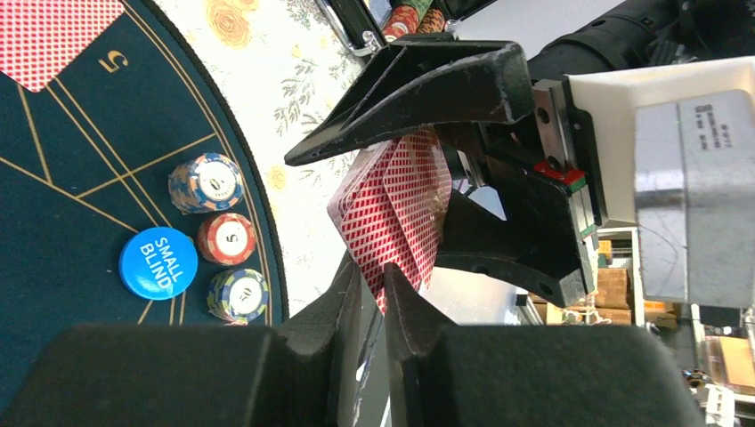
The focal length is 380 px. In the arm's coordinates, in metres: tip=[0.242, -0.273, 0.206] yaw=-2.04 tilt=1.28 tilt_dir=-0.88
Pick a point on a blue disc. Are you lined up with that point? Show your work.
Blue disc: at (158, 260)
Where the gripper would land, going straight down: (159, 277)
Error right in the picture ~ -0.002 m
Error up in the picture ~ 0.011 m
Picture right, in the arm's axes = (cos(yaw), sin(yaw)) = (cos(-2.04), sin(-2.04)) = (-0.452, -0.892)
Picture up, in the arm's axes = (-sin(yaw), cos(yaw)) = (0.892, -0.452)
Move = error right * picture right + error up * picture up = -0.002 * (-0.452, -0.892) + 0.011 * (0.892, -0.452) = (0.011, -0.003) m
New position = tip + move = (0.242, -0.273) + (0.011, -0.003) = (0.253, -0.276) m
Distance to move = sqrt(0.011**2 + (-0.003)**2) = 0.011 m
Lined up (within 0.02 m)? 0.011 < 0.02, so yes
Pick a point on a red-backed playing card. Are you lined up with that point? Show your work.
Red-backed playing card: at (48, 27)
Where the gripper would land, going straight down: (159, 277)
Error right in the picture ~ -0.079 m
Error up in the picture ~ 0.145 m
Picture right, in the arm's axes = (cos(yaw), sin(yaw)) = (cos(-2.04), sin(-2.04)) = (-0.452, -0.892)
Picture up, in the arm's axes = (-sin(yaw), cos(yaw)) = (0.892, -0.452)
Move = error right * picture right + error up * picture up = -0.079 * (-0.452, -0.892) + 0.145 * (0.892, -0.452) = (0.165, 0.005) m
New position = tip + move = (0.242, -0.273) + (0.165, 0.005) = (0.407, -0.268) m
Distance to move = sqrt(0.165**2 + 0.005**2) = 0.165 m
Lined up (within 0.02 m)? 0.165 >= 0.02, so no
